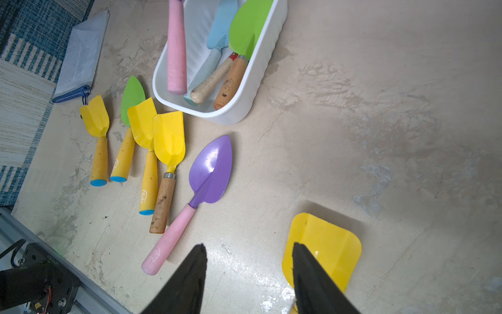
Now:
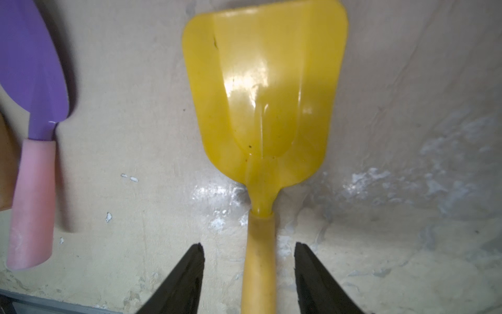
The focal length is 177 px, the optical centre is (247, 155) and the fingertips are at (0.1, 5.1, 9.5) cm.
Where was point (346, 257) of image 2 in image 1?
out of view
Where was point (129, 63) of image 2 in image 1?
[257, 198]
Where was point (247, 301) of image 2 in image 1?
out of view
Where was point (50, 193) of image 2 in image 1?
[180, 235]
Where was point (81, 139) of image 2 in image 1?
[210, 215]
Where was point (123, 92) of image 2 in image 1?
[247, 208]
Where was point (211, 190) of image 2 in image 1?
[271, 282]
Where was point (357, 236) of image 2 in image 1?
out of view
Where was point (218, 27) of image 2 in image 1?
[309, 219]
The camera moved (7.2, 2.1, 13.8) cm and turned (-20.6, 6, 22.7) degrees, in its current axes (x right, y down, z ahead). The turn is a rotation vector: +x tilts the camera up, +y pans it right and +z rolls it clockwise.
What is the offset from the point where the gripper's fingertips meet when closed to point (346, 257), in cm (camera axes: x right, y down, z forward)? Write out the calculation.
Match in image 1: out of view, so can't triangulate
Estimated depth ≈ 11.7 cm
Right of the camera ≈ 6.6 cm
Down from the camera ≈ 6.3 cm
From the fingertips = (right, down, depth) - fingertips = (6.6, 6.3, 11.7) - (0.1, 5.1, 9.5) = (6.5, 1.2, 2.2) cm
Between the fingers? no
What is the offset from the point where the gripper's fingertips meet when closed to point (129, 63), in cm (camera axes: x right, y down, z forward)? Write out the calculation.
Match in image 1: (257, 198)
Lens distortion: small
With the camera's turn undone = (257, 198) rotated by (20.6, -6, -22.7) degrees = (242, 132)
Shift in x = 242 - 129 = 113 px
Pixels from centre = 242 - 247 = -5 px
Depth = (focal length × move right - pixels from centre × move ahead) / shift = (177 × 7.2 - (-5) × 13.8) / 113 = (1274.4 - (-69)) / 113 = 1343.4 / 113 = 11.9 cm
Right of the camera ≈ -8.0 cm
Down from the camera ≈ -5.8 cm
From the fingertips = (right, down, depth) - fingertips = (-8.0, -5.8, 11.9) - (0.1, 5.1, 9.5) = (-8.1, -10.9, 2.4) cm
Between the fingers? no
